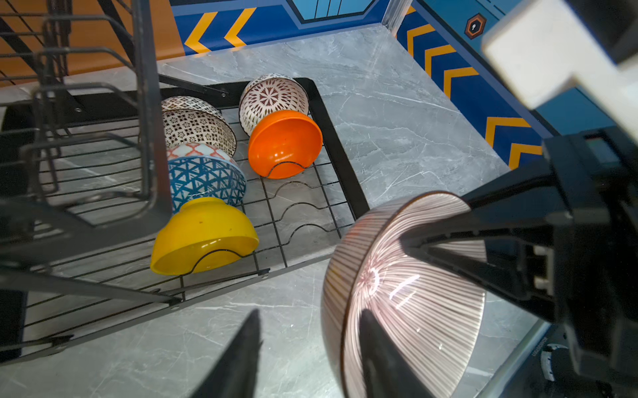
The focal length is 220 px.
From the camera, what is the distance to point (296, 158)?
14.42 inches

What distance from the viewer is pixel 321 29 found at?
0.597 m

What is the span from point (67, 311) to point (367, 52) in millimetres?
716

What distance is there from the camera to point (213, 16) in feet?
1.467

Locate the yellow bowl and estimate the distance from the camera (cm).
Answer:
[204,233], 21.0 cm

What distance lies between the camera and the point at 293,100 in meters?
0.333

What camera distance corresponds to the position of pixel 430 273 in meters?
0.161

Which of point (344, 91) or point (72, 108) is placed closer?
point (72, 108)

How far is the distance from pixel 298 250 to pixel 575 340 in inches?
10.84

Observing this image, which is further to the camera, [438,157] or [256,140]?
[438,157]

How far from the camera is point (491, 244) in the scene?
14.5cm

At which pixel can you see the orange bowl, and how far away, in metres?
[284, 143], 0.347 metres

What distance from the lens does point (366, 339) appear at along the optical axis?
8.9 centimetres

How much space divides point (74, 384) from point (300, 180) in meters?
0.344

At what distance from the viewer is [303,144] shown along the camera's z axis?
0.352 metres

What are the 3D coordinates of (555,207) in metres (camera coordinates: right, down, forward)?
(0.111, 0.005, 0.102)

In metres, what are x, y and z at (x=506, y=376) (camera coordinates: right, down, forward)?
(0.284, 0.249, 0.326)

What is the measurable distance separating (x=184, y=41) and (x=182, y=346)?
513mm

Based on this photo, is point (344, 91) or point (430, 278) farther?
point (344, 91)

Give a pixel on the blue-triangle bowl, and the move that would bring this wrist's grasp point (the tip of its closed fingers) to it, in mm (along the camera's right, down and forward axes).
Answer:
(206, 179), offset (-119, -67, 156)

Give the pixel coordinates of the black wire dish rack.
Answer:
[340, 154]
